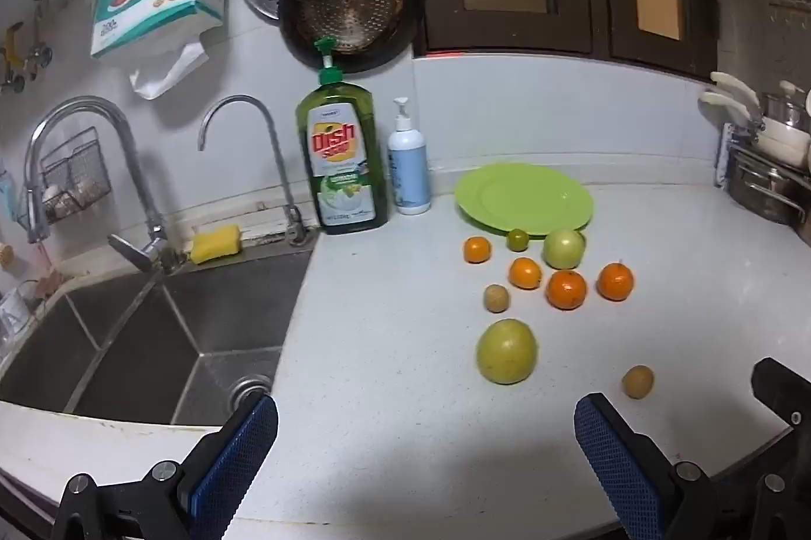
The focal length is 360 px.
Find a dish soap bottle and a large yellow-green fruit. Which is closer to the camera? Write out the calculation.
Dish soap bottle: pixel (337, 115), depth ≈ 42.9 cm
Large yellow-green fruit: pixel (506, 351), depth ≈ 26.1 cm
Comparison: 26.1 < 42.9
Answer: large yellow-green fruit
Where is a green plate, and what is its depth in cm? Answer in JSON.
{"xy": [535, 200], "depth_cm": 54.9}
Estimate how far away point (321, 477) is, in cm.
22.5
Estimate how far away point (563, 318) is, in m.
0.339
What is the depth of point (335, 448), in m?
0.245
